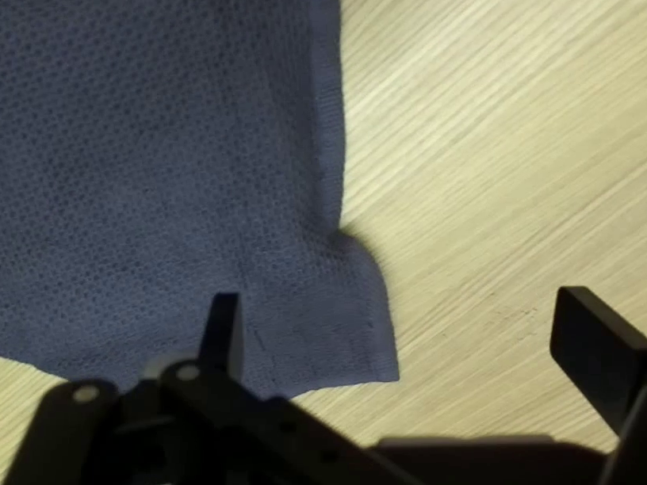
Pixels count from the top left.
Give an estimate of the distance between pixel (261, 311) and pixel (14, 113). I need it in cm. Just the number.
17.4
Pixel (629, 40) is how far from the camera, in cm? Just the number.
32.1
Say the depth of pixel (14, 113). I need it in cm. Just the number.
28.8
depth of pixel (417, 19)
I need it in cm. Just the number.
31.0
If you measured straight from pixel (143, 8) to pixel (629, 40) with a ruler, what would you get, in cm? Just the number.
25.4
